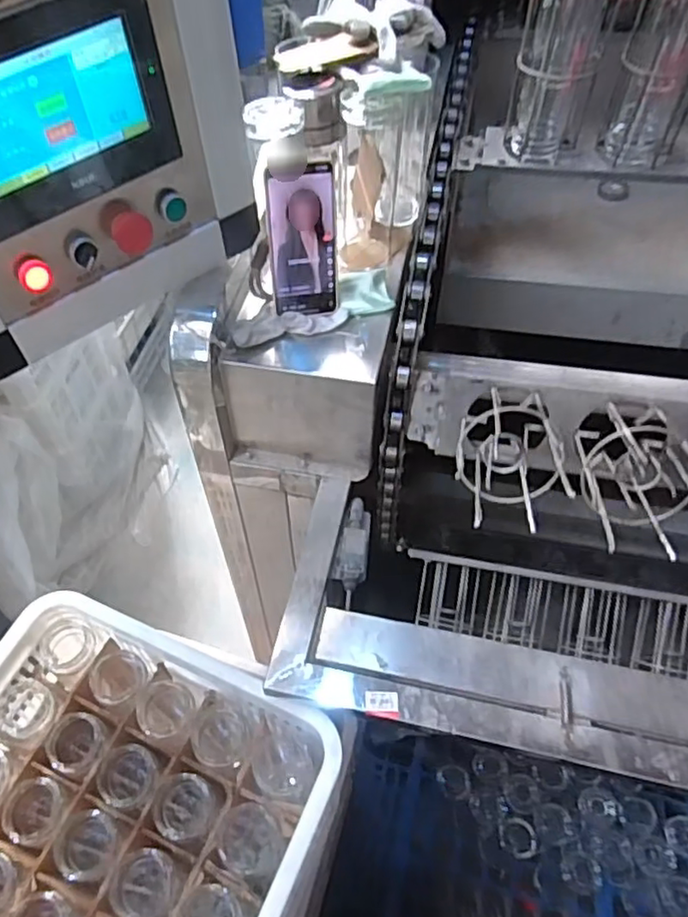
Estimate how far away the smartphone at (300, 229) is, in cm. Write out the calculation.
Edges: (299, 165), (303, 314)
Real size across the line of sight ≈ 16.9 cm
Size in pixels = √((303 - 299)² + (314 - 165)²) = 149 px
Focal length ≈ 620 px
Depth = focal length · real size / size in pixels = 620 · 16.9 / 149 = 70.3 cm
